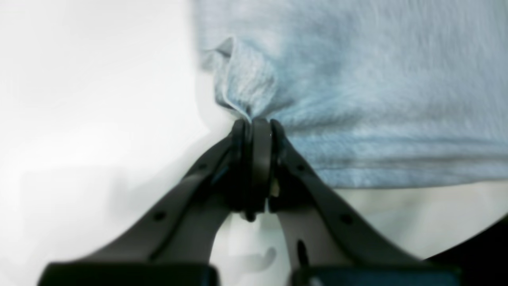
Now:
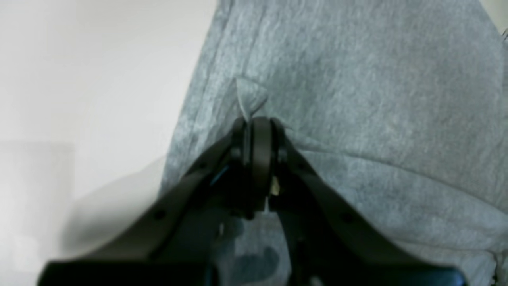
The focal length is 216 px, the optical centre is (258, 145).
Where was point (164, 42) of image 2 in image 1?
out of view
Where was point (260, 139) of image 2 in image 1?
moved
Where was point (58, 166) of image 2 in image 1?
out of view
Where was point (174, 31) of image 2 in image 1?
out of view
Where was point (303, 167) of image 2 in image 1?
on the gripper
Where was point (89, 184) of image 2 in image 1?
out of view
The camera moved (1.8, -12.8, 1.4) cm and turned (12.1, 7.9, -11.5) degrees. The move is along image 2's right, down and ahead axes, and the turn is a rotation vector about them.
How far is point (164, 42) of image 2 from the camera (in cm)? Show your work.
In image 1: out of view, so can't triangulate
Depth by eye ≈ 11.5 cm
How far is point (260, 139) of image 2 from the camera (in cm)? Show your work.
In image 1: it moved, so can't triangulate
Depth by eye ≈ 9.7 cm
